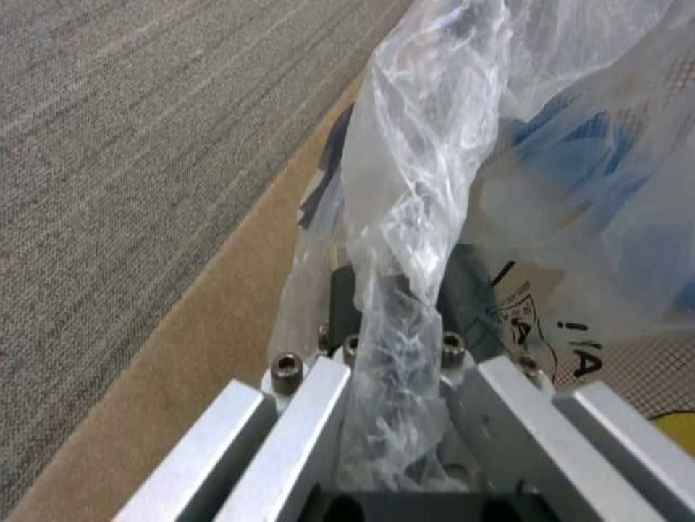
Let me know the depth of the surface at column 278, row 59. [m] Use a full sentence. The camera is separated from the surface at column 278, row 59 by 0.70 m.
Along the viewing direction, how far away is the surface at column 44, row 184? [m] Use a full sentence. The surface at column 44, row 184 has a depth from the camera of 0.44 m.
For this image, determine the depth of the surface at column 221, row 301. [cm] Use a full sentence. The estimated depth of the surface at column 221, row 301 from the camera is 49 cm.
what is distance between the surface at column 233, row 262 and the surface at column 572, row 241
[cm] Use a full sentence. The segment joining the surface at column 233, row 262 and the surface at column 572, row 241 has a length of 43 cm.
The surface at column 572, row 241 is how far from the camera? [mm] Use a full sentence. The z-distance from the camera to the surface at column 572, row 241 is 202 mm.
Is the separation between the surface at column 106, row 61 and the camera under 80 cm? Yes.
